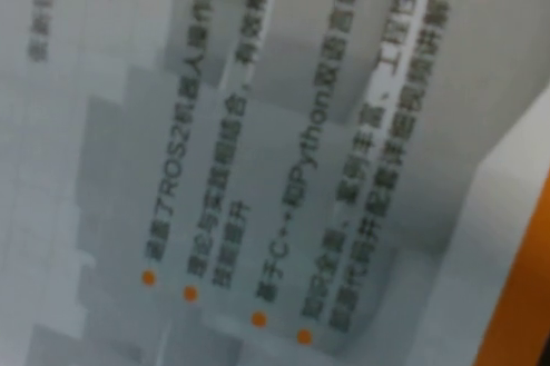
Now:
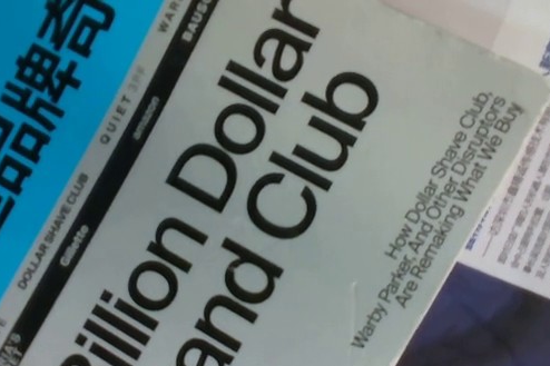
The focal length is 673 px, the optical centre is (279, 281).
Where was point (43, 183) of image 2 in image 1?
out of view
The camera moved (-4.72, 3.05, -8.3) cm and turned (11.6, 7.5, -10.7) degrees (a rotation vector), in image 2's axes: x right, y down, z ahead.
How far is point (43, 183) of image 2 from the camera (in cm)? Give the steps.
In image 1: out of view, so can't triangulate
Depth by eye ≈ 23.2 cm
